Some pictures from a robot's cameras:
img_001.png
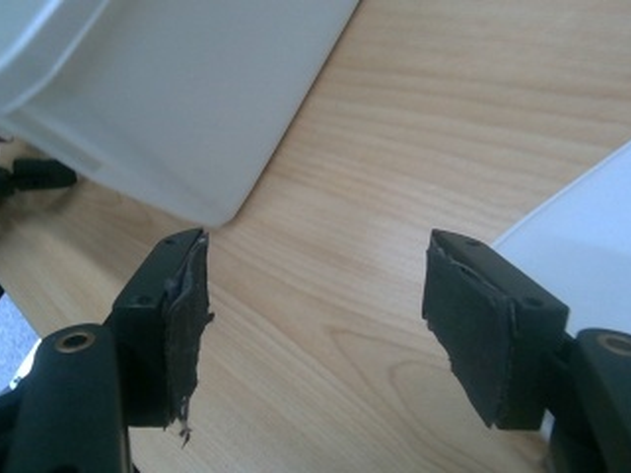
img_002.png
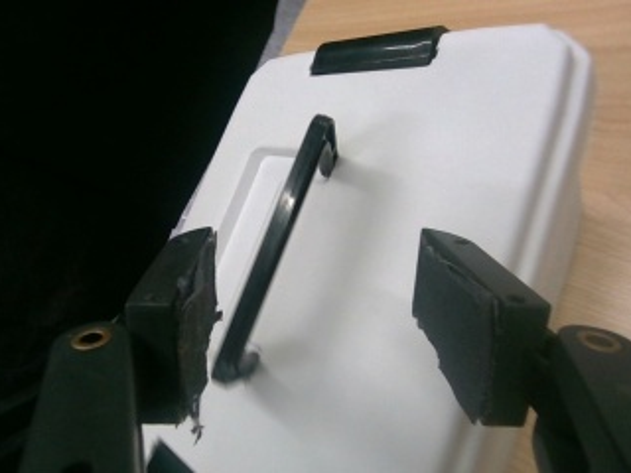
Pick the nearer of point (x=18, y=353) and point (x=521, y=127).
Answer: Point (x=521, y=127).
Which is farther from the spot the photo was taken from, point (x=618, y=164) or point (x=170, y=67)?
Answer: Point (x=170, y=67).
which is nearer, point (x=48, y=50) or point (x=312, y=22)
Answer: Point (x=312, y=22).
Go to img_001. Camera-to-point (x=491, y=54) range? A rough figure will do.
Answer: ~211 millimetres.
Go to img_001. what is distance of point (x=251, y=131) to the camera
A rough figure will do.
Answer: ~218 millimetres.
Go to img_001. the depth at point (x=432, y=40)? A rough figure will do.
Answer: ~230 millimetres.
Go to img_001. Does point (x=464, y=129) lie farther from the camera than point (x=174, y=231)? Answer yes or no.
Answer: No.
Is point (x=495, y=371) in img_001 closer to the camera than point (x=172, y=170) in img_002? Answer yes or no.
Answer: Yes.
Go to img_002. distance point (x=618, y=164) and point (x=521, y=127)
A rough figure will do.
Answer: ~142 millimetres.
